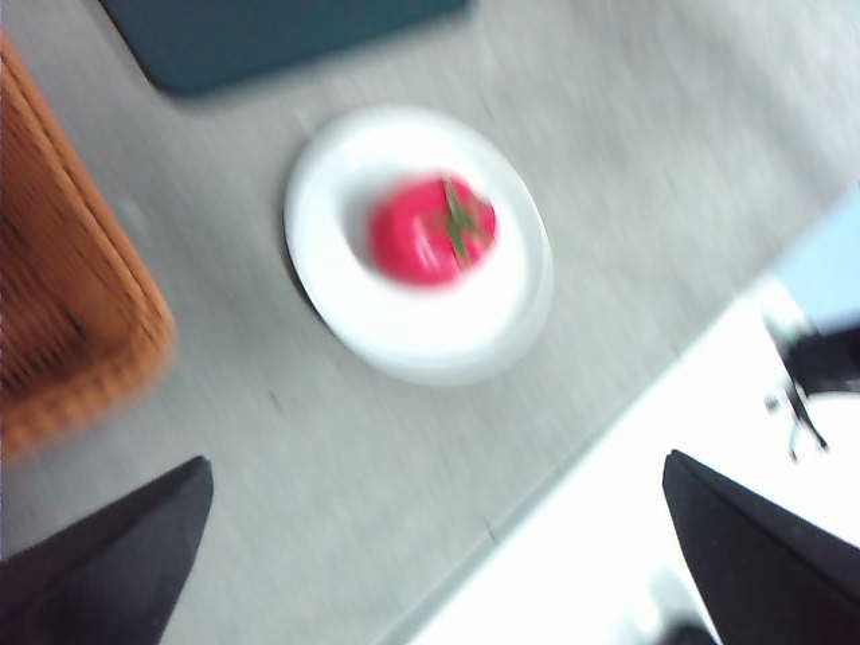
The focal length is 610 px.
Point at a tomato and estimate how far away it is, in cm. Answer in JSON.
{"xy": [432, 227], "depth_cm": 36.4}
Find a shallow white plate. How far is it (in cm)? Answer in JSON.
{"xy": [454, 335], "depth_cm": 41.3}
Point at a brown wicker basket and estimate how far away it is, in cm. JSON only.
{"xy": [85, 316], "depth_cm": 31.0}
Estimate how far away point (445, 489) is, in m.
0.387
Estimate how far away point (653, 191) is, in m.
0.534
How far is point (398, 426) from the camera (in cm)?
38.5
